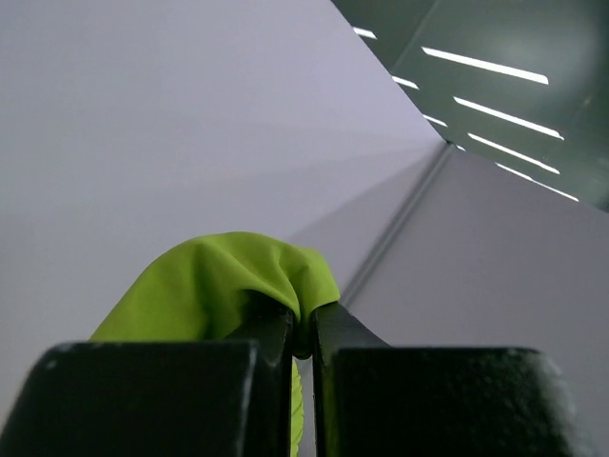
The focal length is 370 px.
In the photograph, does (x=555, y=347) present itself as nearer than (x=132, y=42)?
No

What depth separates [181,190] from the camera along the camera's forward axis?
59.3cm

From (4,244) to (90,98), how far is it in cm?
21.6

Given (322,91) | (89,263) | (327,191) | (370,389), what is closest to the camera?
(370,389)

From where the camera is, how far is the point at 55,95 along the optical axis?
0.431m

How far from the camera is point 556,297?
0.805 m

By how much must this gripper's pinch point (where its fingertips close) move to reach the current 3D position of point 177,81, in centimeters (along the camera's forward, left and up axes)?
(36.0, 17.8, 22.5)

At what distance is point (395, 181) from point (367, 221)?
0.124 meters

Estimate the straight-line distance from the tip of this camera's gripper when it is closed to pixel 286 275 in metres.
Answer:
0.031

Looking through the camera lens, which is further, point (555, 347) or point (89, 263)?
point (555, 347)

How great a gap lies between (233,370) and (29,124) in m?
0.523

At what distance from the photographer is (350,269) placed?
1028mm

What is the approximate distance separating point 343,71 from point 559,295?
2.166 feet

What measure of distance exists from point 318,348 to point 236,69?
561mm

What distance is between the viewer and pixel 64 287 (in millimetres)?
544

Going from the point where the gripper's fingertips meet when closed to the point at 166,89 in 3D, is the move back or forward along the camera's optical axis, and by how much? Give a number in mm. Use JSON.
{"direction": "forward", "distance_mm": 357}

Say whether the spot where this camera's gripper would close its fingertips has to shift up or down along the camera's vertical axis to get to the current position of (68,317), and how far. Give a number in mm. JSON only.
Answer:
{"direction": "down", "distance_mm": 116}

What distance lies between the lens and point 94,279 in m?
0.569

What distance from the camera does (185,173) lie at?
1.913ft

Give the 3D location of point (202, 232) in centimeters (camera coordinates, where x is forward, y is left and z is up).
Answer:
(65.6, 18.6, -0.2)

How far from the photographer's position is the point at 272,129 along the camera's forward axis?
646mm

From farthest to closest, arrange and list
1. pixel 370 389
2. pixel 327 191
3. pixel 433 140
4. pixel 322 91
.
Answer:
pixel 433 140 > pixel 327 191 > pixel 322 91 > pixel 370 389

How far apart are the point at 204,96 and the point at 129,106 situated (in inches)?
4.15

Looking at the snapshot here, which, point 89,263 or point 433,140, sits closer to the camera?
point 89,263

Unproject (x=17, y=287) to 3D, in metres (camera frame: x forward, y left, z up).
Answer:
(0.503, 0.396, -0.076)

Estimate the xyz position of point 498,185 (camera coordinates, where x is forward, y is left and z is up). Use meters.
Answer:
(0.949, -0.489, 0.119)

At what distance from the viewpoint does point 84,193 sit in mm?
502
